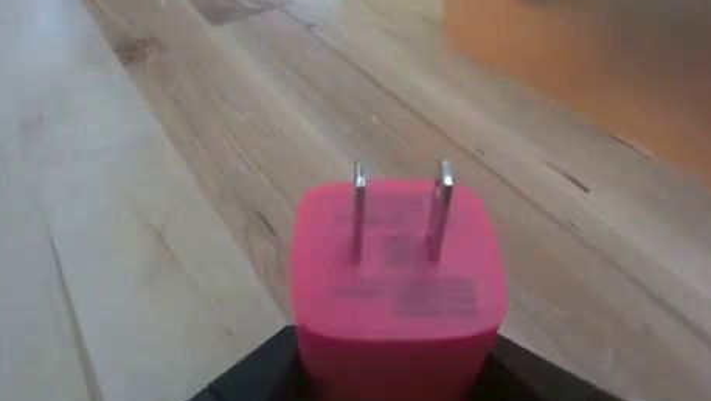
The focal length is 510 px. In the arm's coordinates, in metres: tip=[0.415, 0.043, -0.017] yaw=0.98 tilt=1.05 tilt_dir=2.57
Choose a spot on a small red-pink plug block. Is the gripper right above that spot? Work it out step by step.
Small red-pink plug block: at (399, 311)
Going straight down, the gripper lands at: (387, 345)
Offset right in the picture ≈ -0.001 m
Offset up in the picture ≈ -0.014 m, after correcting for the viewing angle (in raw pixels, the point is above the landing spot)
Picture right, in the arm's axes = (cos(yaw), sin(yaw)) = (cos(0.98), sin(0.98)) = (0.557, 0.830)
Picture up, in the arm's axes = (-sin(yaw), cos(yaw)) = (-0.830, 0.557)
Move = offset right · picture right + offset up · picture up = -0.001 · (0.557, 0.830) + (-0.014) · (-0.830, 0.557) = (0.011, -0.009) m
Goal = tip + move = (0.415, 0.043) + (0.011, -0.009) = (0.426, 0.034) m
Distance to move = √(0.011² + (-0.009)²) = 0.014 m
Lined up (within 0.02 m)? 0.014 < 0.02, so yes
